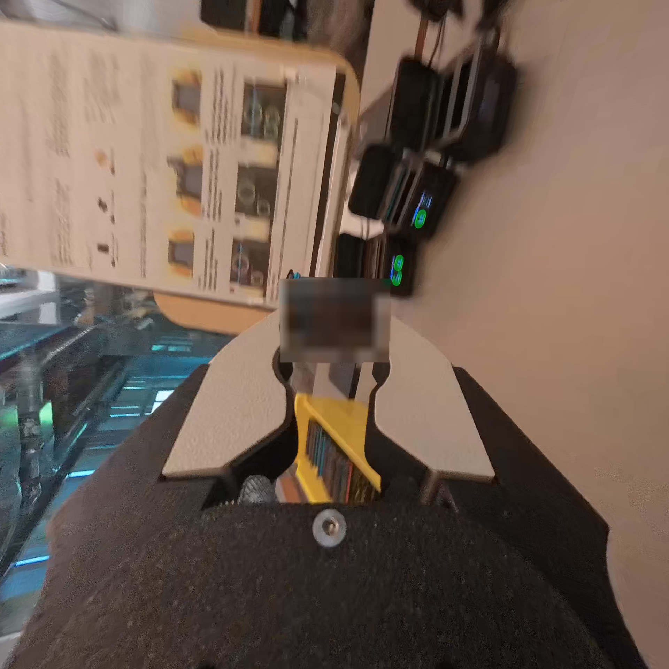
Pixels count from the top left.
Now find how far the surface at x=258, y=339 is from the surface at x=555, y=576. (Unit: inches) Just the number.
3.7

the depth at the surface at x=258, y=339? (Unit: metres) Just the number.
0.104

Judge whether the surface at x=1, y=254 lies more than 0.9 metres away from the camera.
No.

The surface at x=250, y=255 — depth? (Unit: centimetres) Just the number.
36.5

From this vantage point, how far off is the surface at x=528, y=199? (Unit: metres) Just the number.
0.234

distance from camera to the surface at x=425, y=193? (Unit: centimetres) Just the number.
29.5

